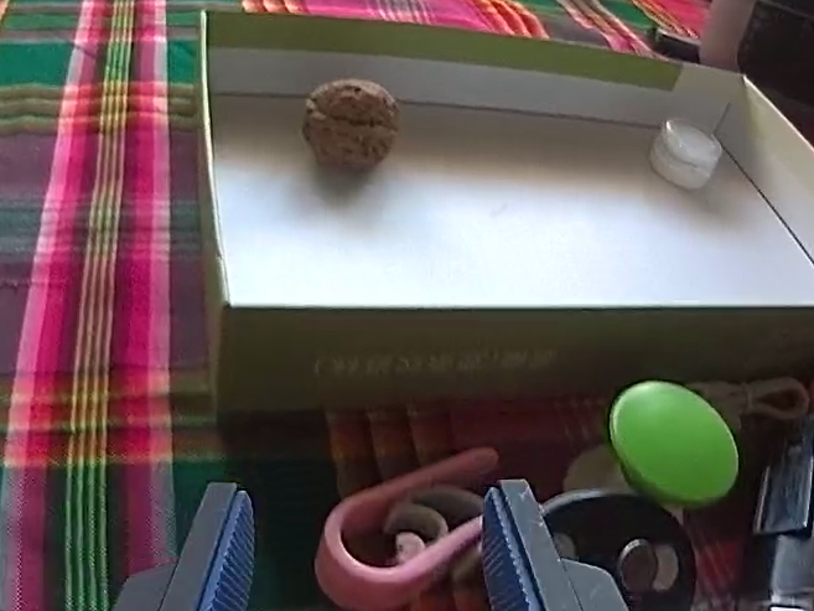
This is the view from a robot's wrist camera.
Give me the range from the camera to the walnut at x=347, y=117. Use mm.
233mm.
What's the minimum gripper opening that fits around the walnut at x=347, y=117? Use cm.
3.0cm.
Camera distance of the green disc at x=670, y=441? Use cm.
15.7cm.
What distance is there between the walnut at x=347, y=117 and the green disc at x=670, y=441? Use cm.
13.8cm.
